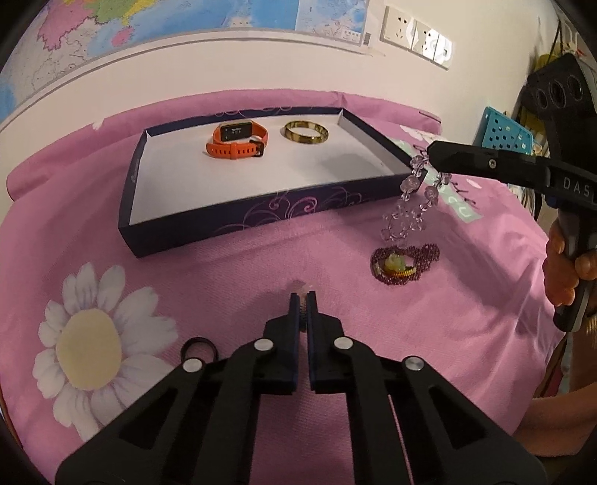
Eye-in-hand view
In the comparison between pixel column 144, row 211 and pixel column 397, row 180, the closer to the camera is pixel column 144, row 211.
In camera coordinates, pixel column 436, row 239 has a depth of 197 millimeters.
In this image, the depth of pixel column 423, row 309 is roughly 145 millimeters.
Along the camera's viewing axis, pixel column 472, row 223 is 227 millimeters out.
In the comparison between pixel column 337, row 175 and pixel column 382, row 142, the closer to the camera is pixel column 337, row 175.
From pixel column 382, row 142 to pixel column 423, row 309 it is 226 millimeters.
